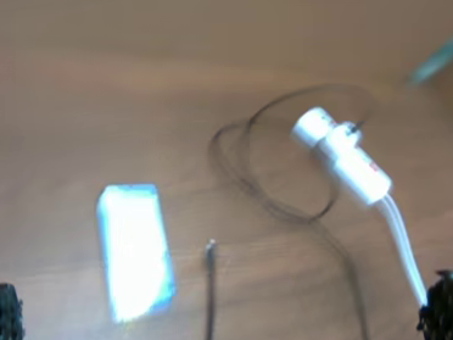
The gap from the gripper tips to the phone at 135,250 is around 43.1 cm.
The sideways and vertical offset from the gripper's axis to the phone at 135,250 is 9.8 cm to the left and 24.9 cm down.
